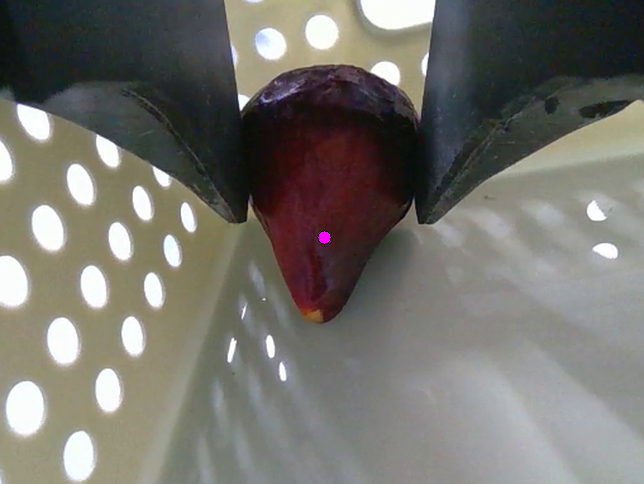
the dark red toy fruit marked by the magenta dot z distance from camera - 12.6 centimetres
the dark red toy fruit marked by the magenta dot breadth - 3.9 centimetres
